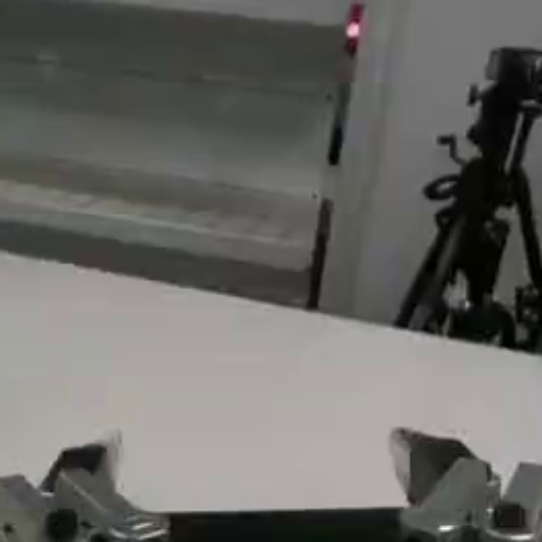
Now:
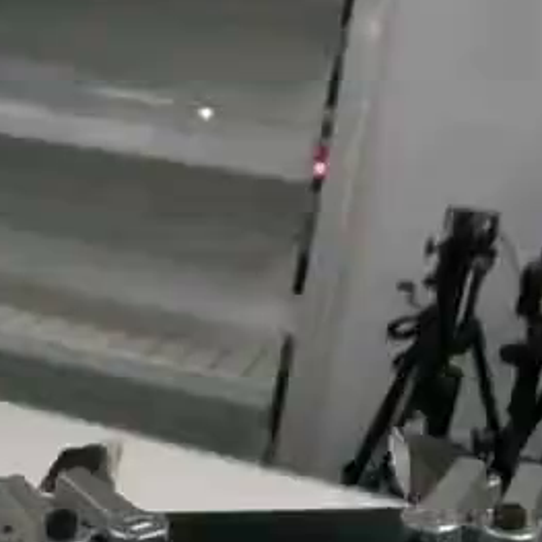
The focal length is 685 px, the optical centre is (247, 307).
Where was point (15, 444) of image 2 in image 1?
[59, 299]
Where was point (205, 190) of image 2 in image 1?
[230, 50]
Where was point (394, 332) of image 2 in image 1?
[433, 194]
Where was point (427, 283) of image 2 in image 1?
[470, 135]
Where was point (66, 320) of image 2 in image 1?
[96, 194]
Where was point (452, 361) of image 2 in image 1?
[497, 216]
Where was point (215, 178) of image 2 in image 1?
[240, 36]
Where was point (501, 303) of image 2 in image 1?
out of view
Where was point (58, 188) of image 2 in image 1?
[76, 57]
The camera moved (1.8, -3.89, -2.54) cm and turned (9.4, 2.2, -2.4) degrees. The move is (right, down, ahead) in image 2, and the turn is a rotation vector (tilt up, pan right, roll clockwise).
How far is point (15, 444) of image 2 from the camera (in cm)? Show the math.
In image 1: (59, 299)
Lens distortion: small
Without the rotation = (59, 299) rotated by (-9.4, -2.2, 2.4) degrees = (26, 404)
Disparity in y = 404 - 444 = -40 px
Pixels from centre = 404 - 307 = 97 px
Depth = (focal length * move down - pixels from centre * move ahead) / disparity = (685 * (-3.89) - 97 * (-2.54)) / (-40) = (-2664.65 - (-246.38)) / (-40) = -2418.27 / (-40) = 60.5 cm
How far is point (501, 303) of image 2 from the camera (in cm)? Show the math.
In image 1: out of view, so can't triangulate
Depth by eye ~ 148.8 cm
